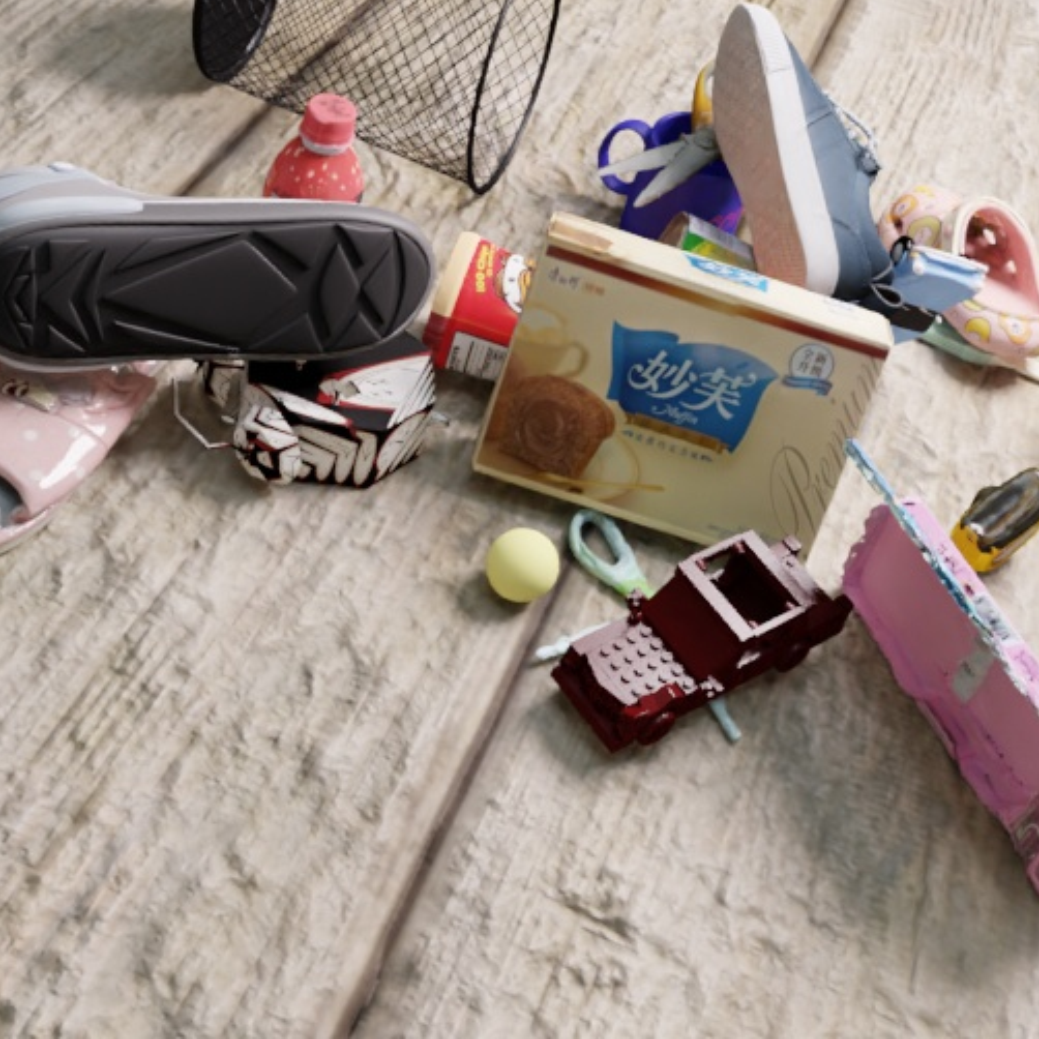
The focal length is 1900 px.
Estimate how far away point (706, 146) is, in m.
1.30
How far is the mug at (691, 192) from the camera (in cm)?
133.6
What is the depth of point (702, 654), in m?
0.98
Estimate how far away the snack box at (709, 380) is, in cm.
109.8
